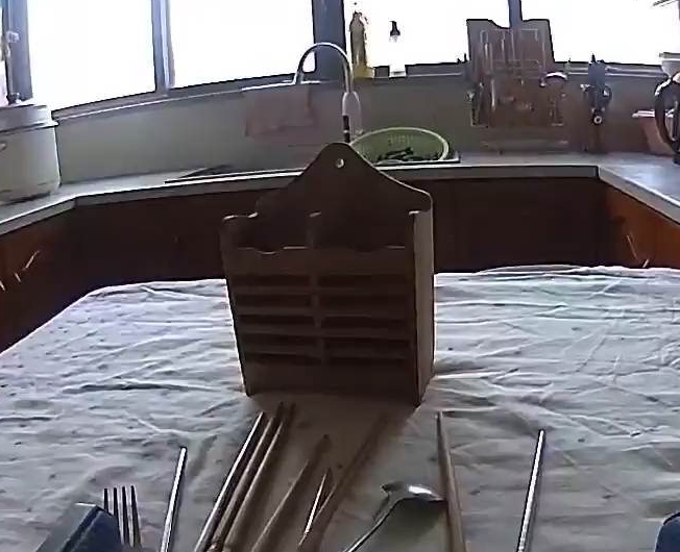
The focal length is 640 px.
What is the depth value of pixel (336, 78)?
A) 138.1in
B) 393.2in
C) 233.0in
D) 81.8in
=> D
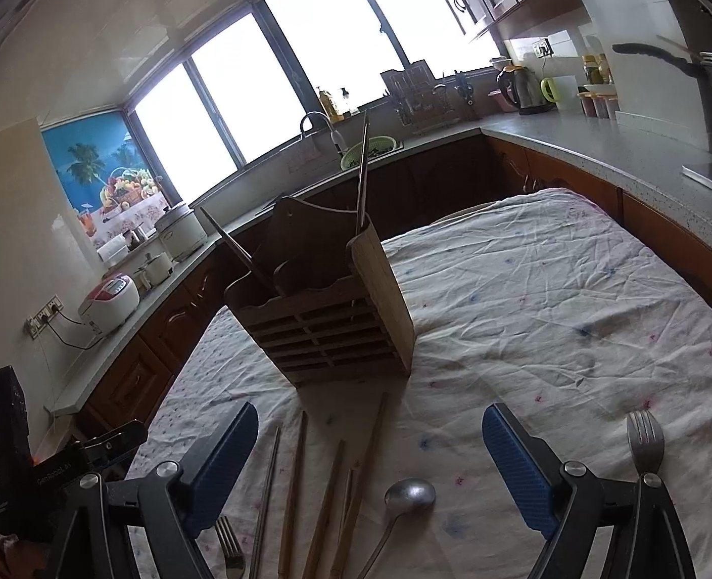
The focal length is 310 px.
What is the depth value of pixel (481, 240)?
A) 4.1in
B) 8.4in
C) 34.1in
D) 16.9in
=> D
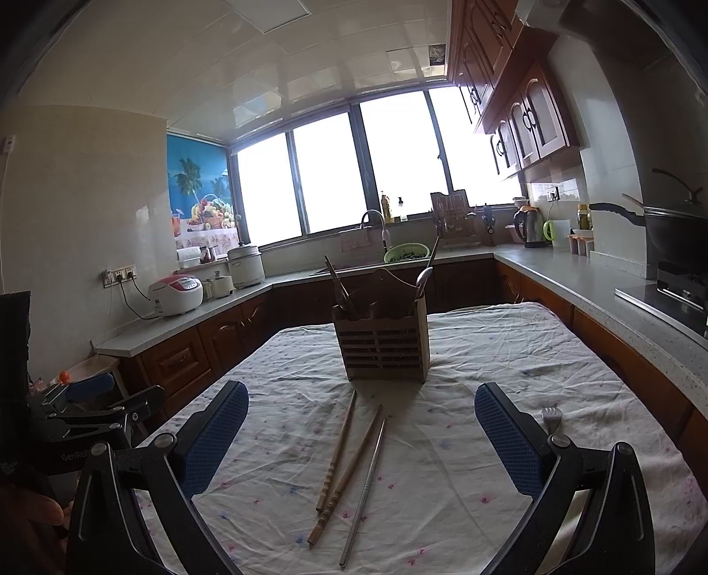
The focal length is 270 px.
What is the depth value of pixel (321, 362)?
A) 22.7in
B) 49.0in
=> A
